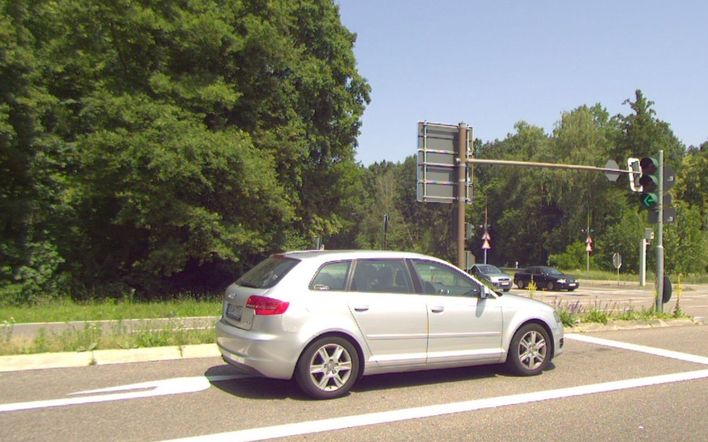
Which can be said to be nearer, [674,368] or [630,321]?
[674,368]

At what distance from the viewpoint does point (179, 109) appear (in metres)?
22.0

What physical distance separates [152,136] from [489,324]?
17.7 metres

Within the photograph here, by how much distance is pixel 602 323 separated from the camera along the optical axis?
11299 millimetres

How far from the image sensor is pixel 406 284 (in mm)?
6468

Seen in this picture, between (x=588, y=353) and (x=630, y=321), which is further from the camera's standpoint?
(x=630, y=321)

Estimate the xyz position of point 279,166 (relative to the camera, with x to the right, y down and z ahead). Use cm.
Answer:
(-326, -230, 2784)

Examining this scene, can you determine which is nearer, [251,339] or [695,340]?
[251,339]

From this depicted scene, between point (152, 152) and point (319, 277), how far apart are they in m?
15.5

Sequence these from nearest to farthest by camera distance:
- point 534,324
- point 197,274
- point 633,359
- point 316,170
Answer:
point 534,324, point 633,359, point 197,274, point 316,170

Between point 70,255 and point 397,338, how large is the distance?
23.3 m

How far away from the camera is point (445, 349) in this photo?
6581 mm

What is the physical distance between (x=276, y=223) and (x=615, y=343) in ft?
77.4

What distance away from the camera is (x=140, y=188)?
21.5m

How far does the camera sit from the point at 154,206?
21.4 metres

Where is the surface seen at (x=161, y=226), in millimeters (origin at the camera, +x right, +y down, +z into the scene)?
(-7095, 242, 23695)

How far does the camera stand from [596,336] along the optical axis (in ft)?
31.9

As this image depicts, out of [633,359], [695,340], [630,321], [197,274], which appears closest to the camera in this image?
[633,359]

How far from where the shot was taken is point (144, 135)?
68.4 feet

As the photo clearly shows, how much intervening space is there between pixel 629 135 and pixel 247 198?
62391 millimetres

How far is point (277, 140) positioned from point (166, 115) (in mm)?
6534

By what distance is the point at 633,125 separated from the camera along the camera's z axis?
7110cm

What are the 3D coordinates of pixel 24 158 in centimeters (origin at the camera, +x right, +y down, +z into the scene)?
(-1114, -202, 2217)
